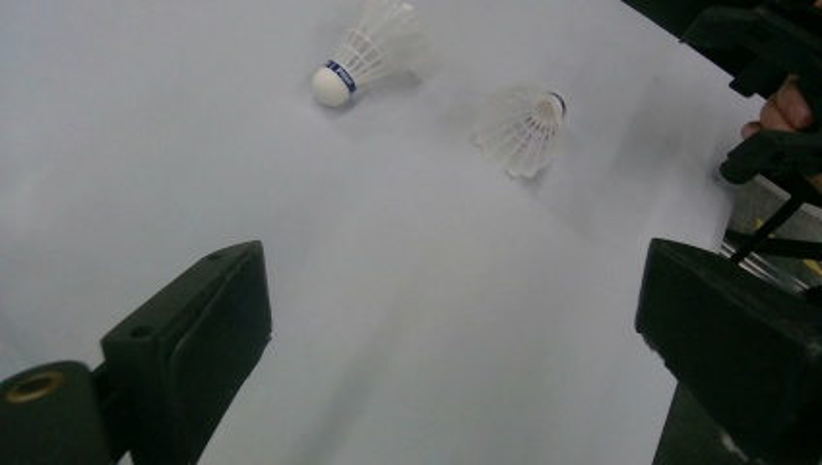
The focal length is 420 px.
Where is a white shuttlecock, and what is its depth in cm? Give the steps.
Location: (384, 43)
Edges: (342, 39), (394, 72)
Size in pixels = sqrt((394 - 342)^2 + (72 - 39)^2) = 62 px
Real size: about 4.0 cm
Depth = focal length * real size / size in pixels = 420 * 4.0 / 62 = 27.1 cm
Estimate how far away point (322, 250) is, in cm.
24.7
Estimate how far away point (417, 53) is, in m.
0.29
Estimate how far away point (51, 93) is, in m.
0.24
